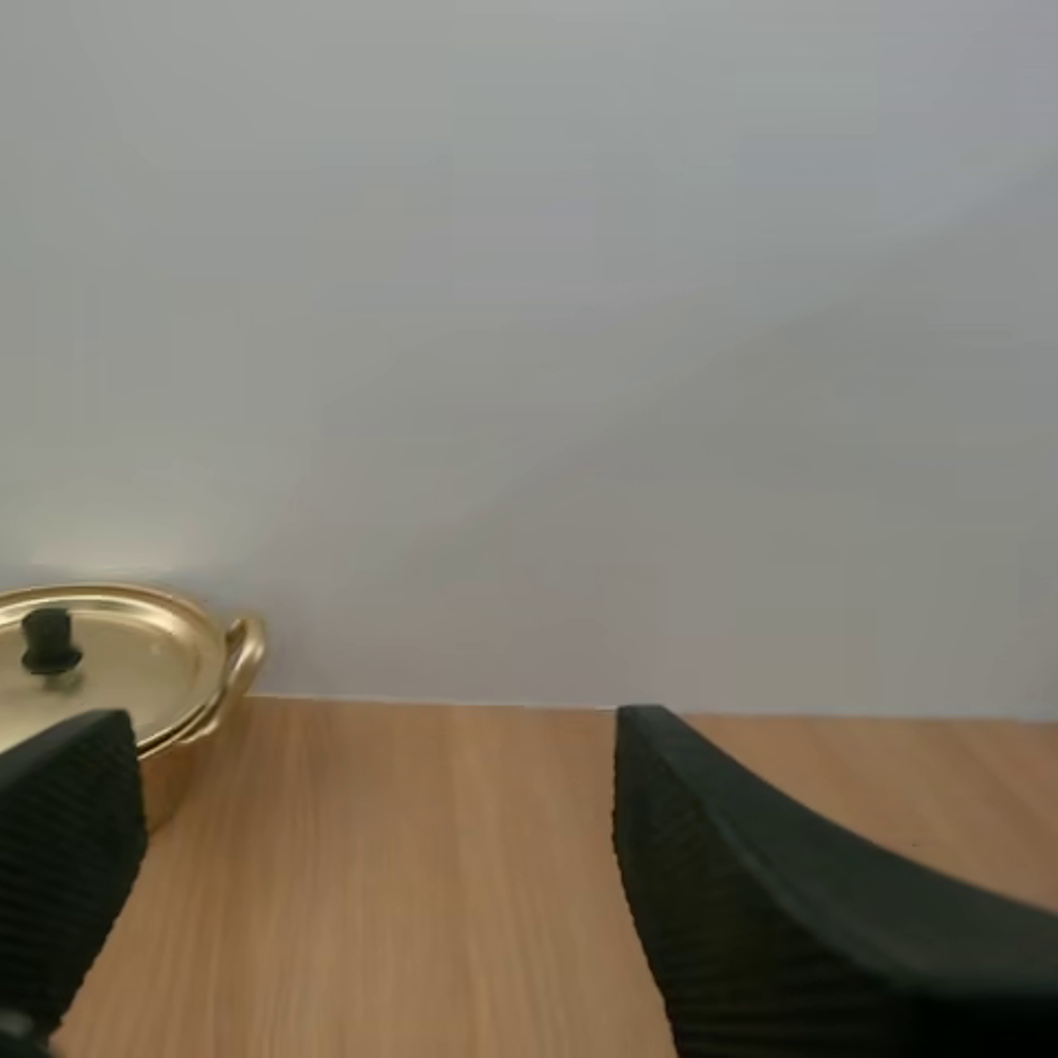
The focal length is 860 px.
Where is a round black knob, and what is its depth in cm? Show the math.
Pixel: (54, 655)
Edge pixels: (51, 609), (51, 673)
Size in pixels = 673 - 609 = 64 px
Physical size: about 3.1 cm
Distance = focal length * physical size / size in pixels = 860 * 3.1 / 64 = 41.7 cm
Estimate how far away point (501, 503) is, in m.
0.502
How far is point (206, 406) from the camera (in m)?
0.463
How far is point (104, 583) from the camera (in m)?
0.502
